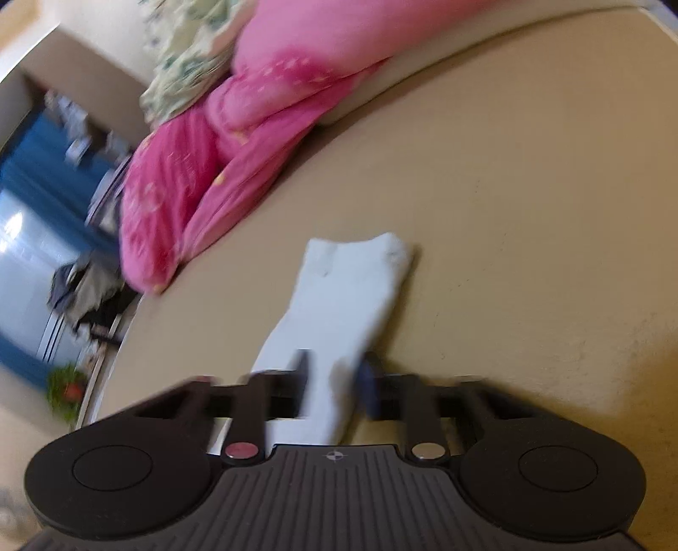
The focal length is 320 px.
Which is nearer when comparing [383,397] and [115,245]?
[383,397]

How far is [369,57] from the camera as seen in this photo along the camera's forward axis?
297 mm

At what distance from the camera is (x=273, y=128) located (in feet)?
1.346

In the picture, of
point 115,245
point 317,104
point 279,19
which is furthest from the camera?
point 115,245

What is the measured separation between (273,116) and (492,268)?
0.401 metres

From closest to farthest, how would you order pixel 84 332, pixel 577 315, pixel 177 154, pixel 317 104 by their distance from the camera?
pixel 577 315
pixel 317 104
pixel 177 154
pixel 84 332

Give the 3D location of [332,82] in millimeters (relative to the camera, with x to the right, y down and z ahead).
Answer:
(-8, -259, 347)

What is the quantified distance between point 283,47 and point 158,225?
1.679ft

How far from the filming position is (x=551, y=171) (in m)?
0.122

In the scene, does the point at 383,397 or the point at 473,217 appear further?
the point at 473,217

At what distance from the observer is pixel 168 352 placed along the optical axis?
41.9cm

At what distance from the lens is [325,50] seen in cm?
28.4

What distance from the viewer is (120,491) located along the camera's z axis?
0.038 m

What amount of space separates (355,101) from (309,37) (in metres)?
0.116

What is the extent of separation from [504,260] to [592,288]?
0.138 ft

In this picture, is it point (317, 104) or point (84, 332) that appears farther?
point (84, 332)

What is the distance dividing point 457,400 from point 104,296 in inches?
82.58

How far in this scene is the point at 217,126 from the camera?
0.543 meters

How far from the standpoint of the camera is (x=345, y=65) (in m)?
0.314

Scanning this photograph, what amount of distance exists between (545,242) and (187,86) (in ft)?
2.293

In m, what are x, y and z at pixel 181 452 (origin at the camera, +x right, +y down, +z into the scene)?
(-0.032, 0.034, 0.053)

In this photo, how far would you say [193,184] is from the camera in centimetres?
60.4

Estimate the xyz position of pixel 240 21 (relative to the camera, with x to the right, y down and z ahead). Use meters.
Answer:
(-0.178, -0.473, 0.401)
